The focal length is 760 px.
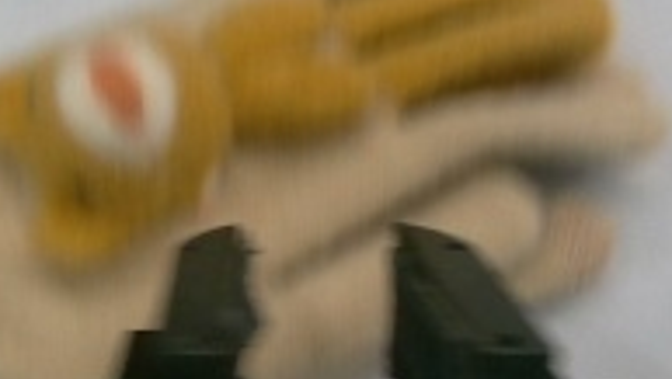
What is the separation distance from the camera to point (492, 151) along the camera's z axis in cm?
18.4

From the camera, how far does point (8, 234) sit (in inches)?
6.58

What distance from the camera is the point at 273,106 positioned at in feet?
0.565

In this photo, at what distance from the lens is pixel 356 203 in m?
0.171

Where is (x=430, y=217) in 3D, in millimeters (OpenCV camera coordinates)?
(21, 7, 175)

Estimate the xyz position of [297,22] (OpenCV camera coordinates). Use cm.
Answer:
(-1.0, -4.1, 18.9)

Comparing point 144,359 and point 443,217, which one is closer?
point 144,359

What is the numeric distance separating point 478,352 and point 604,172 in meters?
0.132

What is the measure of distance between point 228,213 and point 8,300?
53 mm

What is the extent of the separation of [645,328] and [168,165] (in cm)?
11.0

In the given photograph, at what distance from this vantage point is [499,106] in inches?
7.40

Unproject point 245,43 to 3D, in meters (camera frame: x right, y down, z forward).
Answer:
(-0.022, -0.034, 0.179)

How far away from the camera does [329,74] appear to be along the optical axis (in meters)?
0.180

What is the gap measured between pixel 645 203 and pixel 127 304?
0.407 feet

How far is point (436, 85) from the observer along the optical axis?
0.619ft

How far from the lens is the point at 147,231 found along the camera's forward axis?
6.48 inches

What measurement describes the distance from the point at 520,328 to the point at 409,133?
0.346ft

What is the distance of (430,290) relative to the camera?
8.7 cm

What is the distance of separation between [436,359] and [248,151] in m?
0.101

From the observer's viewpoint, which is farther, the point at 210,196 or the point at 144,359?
the point at 210,196

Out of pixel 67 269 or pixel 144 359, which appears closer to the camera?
pixel 144 359
